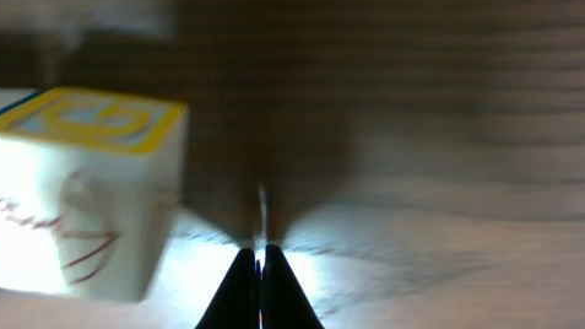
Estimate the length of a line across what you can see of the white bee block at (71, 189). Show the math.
Actual size ≈ 4.1 cm
Endpoints: (62, 293), (80, 89)
Size in pixels = √((80 - 62)² + (293 - 89)²) = 205 px
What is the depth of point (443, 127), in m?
0.090
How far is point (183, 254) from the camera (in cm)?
10.4
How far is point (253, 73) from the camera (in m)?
0.087
